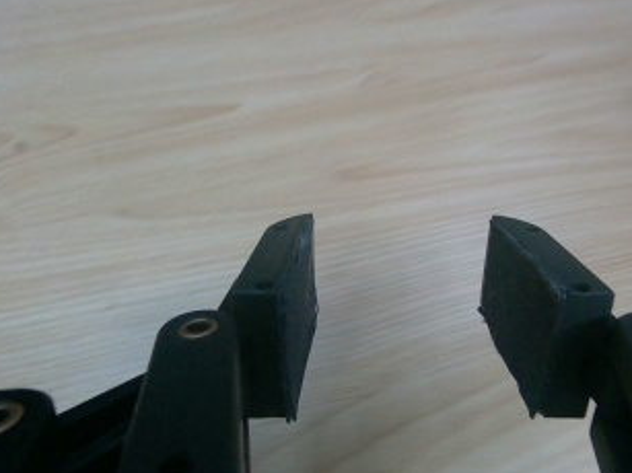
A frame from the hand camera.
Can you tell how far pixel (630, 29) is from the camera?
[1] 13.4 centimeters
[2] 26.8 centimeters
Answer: [2]
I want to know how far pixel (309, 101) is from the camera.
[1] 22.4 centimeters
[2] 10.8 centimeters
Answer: [1]
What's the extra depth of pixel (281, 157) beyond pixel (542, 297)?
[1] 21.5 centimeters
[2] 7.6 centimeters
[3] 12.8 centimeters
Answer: [3]
